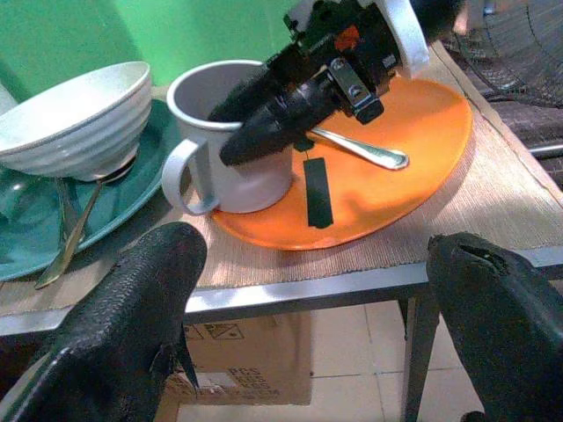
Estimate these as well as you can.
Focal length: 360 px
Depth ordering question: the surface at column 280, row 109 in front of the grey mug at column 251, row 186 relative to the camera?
yes
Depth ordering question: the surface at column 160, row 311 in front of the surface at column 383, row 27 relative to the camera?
yes
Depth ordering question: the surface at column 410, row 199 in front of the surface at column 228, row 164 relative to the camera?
no
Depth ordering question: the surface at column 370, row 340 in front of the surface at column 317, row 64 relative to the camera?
no
